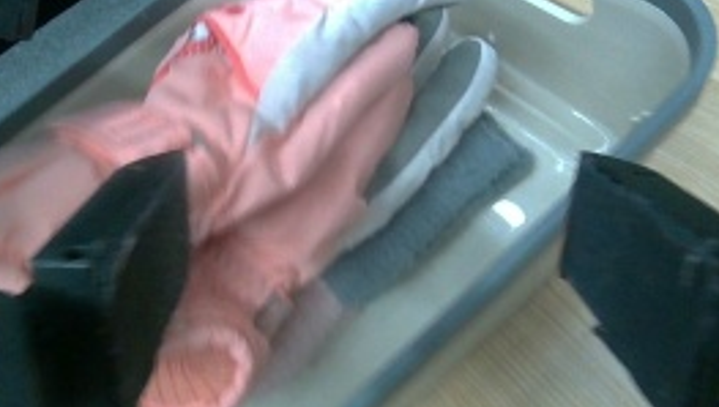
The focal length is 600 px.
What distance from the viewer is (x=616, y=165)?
95 millimetres

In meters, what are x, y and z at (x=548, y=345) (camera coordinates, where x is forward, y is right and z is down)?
(0.240, 0.073, 0.055)

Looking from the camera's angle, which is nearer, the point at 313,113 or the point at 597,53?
the point at 313,113

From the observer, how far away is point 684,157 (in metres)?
0.262

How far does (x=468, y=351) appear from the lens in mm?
234

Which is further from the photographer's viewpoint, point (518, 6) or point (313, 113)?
point (518, 6)

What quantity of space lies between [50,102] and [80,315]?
0.721ft

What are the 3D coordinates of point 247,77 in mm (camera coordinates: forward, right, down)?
(185, -36, -40)

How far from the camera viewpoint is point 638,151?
0.177 m

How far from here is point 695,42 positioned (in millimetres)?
187

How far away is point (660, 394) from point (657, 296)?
12mm

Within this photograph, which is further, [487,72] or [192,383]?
[487,72]

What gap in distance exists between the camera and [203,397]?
0.181 m

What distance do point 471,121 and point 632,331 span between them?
17.9 cm

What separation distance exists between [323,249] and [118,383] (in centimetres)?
14.8

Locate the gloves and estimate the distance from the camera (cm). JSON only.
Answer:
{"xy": [288, 113], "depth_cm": 18.8}

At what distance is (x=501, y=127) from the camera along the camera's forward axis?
0.280 meters

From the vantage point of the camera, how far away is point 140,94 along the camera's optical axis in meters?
0.271
